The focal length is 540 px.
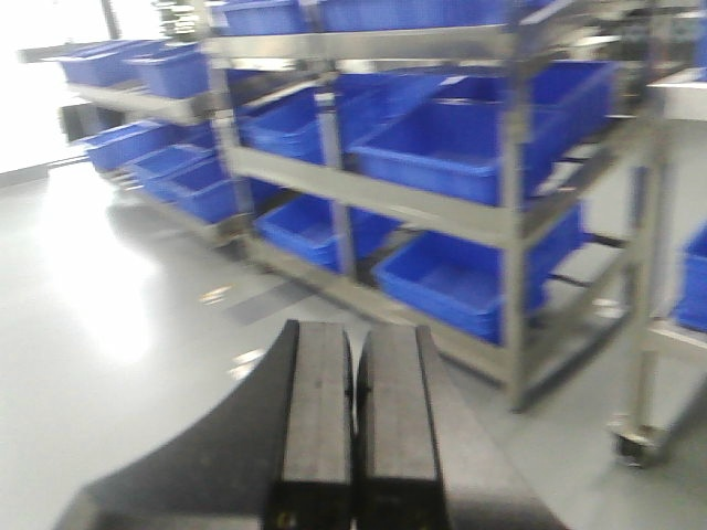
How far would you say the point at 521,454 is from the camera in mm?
1353

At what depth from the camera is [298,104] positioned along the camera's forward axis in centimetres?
212.3

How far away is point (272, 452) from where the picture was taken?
0.074m

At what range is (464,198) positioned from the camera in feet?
4.749

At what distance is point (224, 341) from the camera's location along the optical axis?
6.204 ft

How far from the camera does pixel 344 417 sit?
85 millimetres

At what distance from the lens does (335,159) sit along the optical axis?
1794 millimetres

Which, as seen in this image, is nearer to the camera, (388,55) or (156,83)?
(388,55)

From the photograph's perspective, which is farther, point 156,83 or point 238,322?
point 156,83

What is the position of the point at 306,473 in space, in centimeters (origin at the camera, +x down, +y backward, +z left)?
(3.0, -7.2, 0.5)

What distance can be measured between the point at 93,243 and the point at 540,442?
2.330 metres

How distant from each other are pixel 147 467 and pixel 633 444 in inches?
58.66

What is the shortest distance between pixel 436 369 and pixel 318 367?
0.021 m

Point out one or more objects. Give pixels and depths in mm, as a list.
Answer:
- grey floor (112, 332): 1989 mm

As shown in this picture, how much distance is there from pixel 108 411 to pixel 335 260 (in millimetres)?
867

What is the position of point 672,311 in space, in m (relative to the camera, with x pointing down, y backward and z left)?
(0.151, -1.172, -0.698)

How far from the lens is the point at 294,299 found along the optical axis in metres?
2.143

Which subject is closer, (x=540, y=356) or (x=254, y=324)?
(x=540, y=356)
